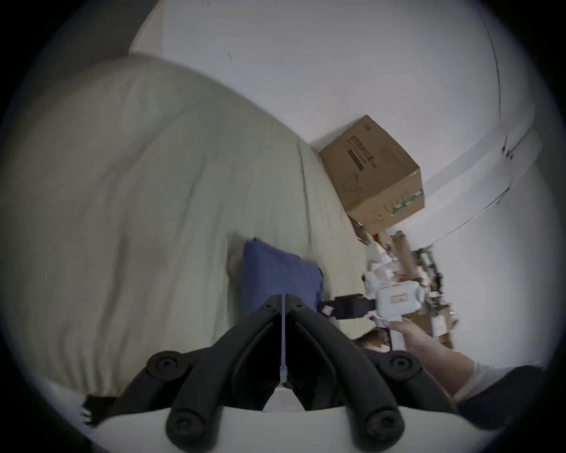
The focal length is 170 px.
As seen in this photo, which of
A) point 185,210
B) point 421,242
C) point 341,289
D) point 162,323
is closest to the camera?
point 162,323

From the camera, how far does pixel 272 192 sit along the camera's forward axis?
0.436 m

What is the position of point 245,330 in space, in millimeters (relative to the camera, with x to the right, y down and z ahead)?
(-18, 47, 67)

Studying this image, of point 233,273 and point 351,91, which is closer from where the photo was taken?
point 233,273

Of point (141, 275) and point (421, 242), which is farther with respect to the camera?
point (421, 242)

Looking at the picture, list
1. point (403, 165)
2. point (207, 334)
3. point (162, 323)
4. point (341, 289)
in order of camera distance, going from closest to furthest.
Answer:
point (162, 323) < point (207, 334) < point (341, 289) < point (403, 165)

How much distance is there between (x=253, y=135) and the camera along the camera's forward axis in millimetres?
536

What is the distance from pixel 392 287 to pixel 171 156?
0.480 metres

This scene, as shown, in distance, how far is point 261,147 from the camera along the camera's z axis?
1.720 feet

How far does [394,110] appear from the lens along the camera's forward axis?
882 mm

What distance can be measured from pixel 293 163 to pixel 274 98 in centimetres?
53.7

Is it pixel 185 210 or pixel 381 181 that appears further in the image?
pixel 381 181

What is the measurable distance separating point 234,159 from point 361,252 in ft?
2.368

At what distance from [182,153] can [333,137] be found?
1.145 m

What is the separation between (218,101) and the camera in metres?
0.495

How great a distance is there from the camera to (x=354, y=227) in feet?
2.961

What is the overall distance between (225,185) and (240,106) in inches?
21.58

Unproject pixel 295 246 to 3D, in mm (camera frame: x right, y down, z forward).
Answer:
(28, 44, 393)

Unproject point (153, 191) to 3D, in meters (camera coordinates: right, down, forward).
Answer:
(-0.197, -0.055, 0.201)

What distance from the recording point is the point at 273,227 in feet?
1.206

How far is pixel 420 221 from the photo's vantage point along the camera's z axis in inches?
67.93

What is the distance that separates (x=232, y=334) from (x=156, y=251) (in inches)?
6.97

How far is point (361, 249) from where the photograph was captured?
0.808m
